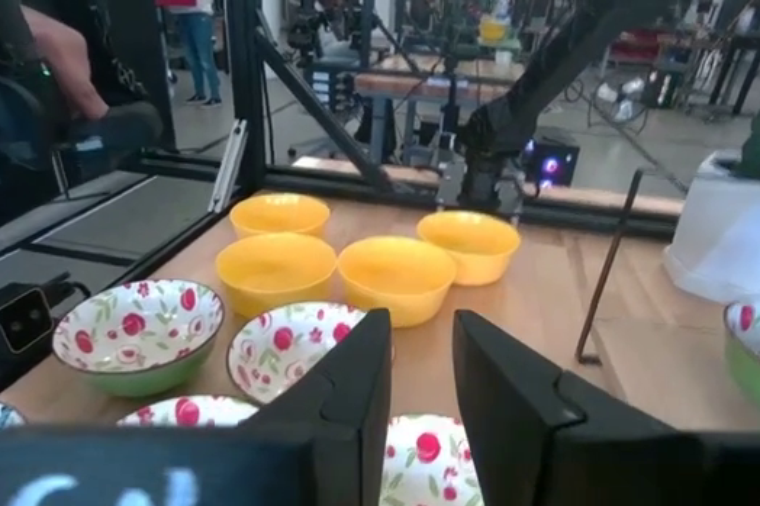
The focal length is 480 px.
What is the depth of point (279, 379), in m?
0.419
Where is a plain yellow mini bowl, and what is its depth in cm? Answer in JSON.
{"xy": [269, 212], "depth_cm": 67.1}
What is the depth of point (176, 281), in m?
0.460
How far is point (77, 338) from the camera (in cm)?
40.1
